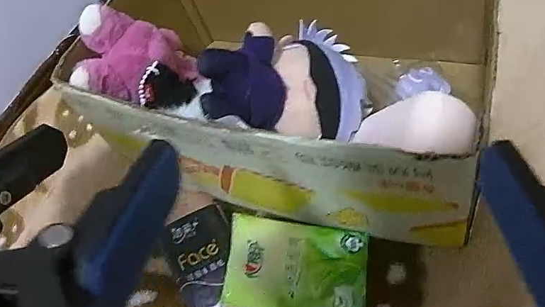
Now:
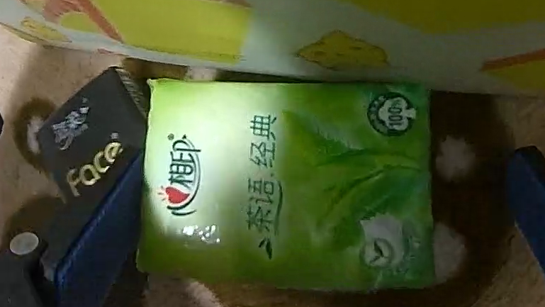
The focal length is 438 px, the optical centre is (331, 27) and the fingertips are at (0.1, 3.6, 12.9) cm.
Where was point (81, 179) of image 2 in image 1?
[188, 260]
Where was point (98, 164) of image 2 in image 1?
[201, 253]
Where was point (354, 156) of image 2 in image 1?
[334, 259]
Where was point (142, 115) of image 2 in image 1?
[229, 230]
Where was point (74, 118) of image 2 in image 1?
[187, 227]
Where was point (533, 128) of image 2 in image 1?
[438, 263]
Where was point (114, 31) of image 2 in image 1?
[228, 188]
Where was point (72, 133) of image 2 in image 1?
[185, 235]
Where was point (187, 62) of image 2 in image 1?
[257, 208]
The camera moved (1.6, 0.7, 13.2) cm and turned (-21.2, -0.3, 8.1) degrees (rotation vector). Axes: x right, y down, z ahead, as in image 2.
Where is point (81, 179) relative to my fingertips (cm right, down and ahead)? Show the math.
In image 1: (188, 260)
Lens distortion: too large to triangulate
Depth by eye ≈ 12.4 cm
Right of the camera ≈ -8.4 cm
Down from the camera ≈ 5.1 cm
Offset = (right, down, depth) - fingertips = (-8.4, 5.1, 12.4) - (0.1, 3.6, 12.9) = (-8.5, 1.5, -0.5) cm
Is that point where the fingertips would close? no
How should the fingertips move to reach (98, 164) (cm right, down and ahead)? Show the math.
In image 1: (201, 253)
Lens distortion: too large to triangulate
Depth by eye ≈ 12.5 cm
Right of the camera ≈ -7.7 cm
Down from the camera ≈ 4.5 cm
Offset = (right, down, depth) - fingertips = (-7.7, 4.5, 12.5) - (0.1, 3.6, 12.9) = (-7.8, 0.9, -0.4) cm
Is that point where the fingertips would close? no
